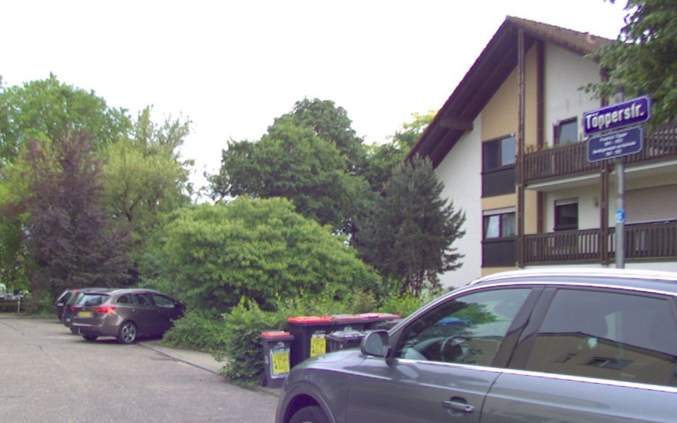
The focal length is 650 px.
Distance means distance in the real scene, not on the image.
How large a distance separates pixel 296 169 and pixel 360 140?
14.9 meters

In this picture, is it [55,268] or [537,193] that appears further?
[55,268]

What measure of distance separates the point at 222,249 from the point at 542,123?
13847 mm

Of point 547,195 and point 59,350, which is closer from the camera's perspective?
point 59,350

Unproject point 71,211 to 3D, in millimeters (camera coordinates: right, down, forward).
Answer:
(-12625, -107, 29155)

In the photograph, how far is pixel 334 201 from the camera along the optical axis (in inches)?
1566

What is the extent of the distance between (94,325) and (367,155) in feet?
98.3

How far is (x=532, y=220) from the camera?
84.1ft

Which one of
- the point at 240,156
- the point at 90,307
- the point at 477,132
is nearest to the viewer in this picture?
the point at 90,307

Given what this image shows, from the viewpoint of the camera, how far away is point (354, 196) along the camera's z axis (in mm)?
38688

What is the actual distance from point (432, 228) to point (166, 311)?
9232mm

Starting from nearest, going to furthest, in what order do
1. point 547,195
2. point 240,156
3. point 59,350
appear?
point 59,350, point 547,195, point 240,156

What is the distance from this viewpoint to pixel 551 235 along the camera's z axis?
75.9 feet

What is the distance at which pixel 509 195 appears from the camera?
26.7 m

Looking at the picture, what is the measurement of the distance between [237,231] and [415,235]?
7.34 metres

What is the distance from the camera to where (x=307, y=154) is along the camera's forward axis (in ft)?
118

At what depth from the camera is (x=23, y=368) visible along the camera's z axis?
37.2ft

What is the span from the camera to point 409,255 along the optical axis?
21194mm

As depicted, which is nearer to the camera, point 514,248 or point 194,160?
point 514,248

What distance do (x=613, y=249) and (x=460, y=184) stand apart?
7.39m

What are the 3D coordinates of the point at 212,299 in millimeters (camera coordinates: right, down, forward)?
(-3531, 2376, 17734)

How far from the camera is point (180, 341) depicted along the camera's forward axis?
54.8 ft

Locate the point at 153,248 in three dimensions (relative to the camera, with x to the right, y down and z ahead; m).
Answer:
(-8.78, 1.62, 29.63)
